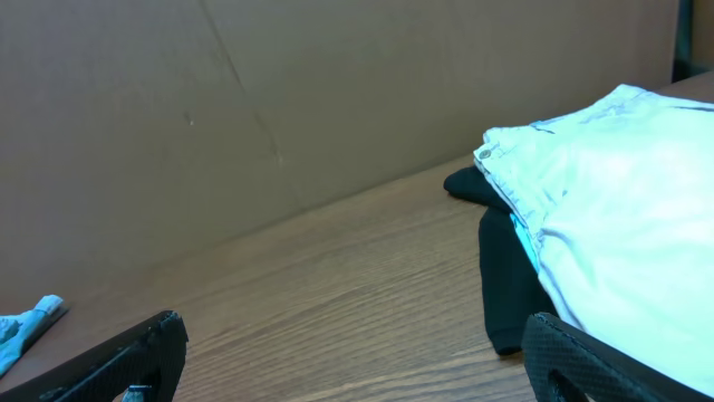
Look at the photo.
What depth does the camera see the black garment seen at (517, 299) at?
Answer:
30.2 centimeters
Would a move to the left bring the gripper in line with the black garment seen at (517, 299)? Yes or no?
Answer:
No
